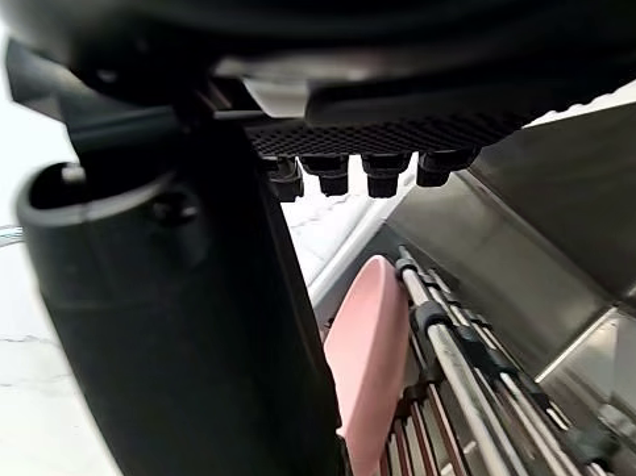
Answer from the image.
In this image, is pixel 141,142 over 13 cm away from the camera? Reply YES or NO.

NO.

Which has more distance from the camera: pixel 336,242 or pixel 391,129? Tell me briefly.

Pixel 336,242, it's more distant.

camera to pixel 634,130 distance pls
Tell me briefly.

17.5 cm or so.

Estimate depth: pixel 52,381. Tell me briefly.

About 54.6 cm.

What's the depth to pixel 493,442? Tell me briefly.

I'd estimate 9.2 cm.

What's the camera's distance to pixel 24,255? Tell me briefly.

51.7 cm.

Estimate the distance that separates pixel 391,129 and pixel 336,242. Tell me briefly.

About 43.1 cm.

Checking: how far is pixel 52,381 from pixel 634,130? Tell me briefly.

Close to 67.1 cm.

